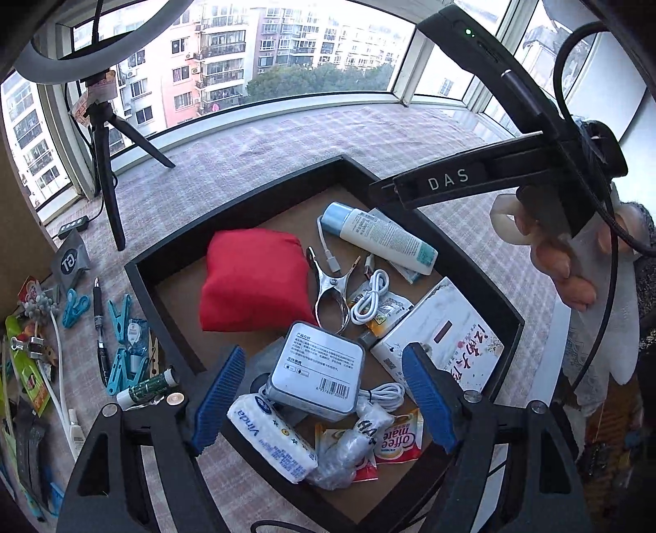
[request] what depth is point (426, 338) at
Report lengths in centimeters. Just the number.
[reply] 22.3
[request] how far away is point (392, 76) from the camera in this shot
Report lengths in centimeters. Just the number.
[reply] 59.1
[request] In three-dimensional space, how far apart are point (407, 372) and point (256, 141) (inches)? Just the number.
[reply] 17.2
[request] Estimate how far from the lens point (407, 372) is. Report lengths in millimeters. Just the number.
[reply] 102
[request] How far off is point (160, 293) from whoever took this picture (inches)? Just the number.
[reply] 8.9
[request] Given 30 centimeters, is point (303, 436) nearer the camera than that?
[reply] yes
